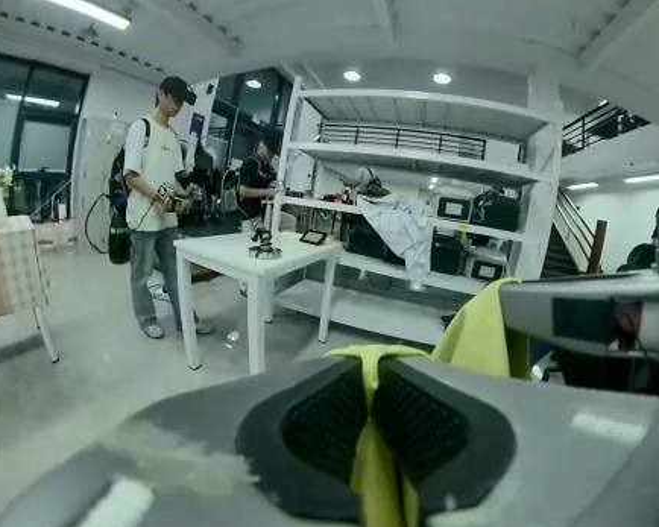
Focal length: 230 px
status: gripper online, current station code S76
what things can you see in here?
two people, tables, metal shelves, a yellow cloth, stairs
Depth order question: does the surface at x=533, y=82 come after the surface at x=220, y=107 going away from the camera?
no
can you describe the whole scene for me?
it's an indoor workspace with white walls, ceiling lights and a staircase off to the right. a person in a white t-shirt and headset stands near a small table, with another person in dark clothes behind. up close, the gripper is holding a yellow cloth.
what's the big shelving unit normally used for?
it's used for storing equipment and other items.
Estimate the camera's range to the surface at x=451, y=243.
5.1 ft
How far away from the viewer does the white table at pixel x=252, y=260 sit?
3.1 ft
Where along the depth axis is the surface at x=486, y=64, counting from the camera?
4.3 ft
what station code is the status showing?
S76
